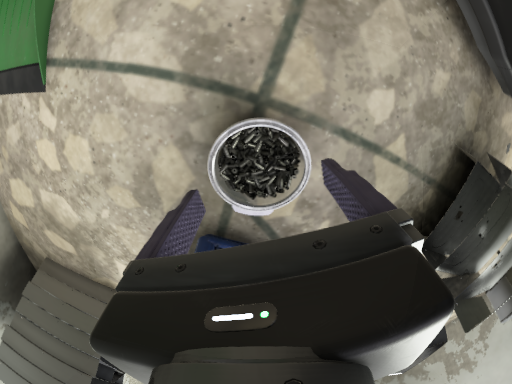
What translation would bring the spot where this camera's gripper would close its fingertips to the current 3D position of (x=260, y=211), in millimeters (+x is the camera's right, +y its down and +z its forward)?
(1, 26, 46)

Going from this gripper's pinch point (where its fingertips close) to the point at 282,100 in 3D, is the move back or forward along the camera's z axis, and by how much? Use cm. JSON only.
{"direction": "forward", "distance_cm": 2.5}

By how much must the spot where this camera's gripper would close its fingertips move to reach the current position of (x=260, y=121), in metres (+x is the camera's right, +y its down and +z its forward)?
(0.000, -0.057, -0.007)

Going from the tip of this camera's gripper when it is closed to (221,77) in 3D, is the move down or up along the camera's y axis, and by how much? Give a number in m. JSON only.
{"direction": "up", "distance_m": 0.113}

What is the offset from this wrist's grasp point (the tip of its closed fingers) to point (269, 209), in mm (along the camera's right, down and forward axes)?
(11, 24, 45)

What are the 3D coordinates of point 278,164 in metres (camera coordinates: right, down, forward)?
(0.023, -0.028, 0.217)

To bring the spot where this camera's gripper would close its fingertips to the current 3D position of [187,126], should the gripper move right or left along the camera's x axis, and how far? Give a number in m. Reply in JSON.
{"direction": "left", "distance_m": 0.081}

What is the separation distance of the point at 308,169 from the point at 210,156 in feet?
0.315

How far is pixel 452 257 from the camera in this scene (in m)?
0.212

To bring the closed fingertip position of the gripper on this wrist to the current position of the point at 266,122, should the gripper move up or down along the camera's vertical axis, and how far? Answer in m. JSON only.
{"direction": "up", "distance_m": 0.056}

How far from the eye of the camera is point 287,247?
0.228 feet

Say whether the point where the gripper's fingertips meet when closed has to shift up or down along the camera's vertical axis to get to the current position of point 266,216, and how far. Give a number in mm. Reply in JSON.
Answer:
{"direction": "down", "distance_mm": 39}

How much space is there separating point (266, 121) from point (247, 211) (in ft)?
0.331

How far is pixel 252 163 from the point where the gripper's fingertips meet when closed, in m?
0.035

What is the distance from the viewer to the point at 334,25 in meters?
0.162

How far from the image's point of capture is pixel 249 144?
0.200 m

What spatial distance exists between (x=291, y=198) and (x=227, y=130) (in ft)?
0.323

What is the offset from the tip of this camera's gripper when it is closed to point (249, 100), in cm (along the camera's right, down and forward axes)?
(-1.1, -9.2, 2.5)

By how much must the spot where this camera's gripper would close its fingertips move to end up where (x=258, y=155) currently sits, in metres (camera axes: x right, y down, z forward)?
(-0.002, -0.031, 0.022)

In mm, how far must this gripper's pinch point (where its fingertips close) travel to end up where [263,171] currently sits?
38
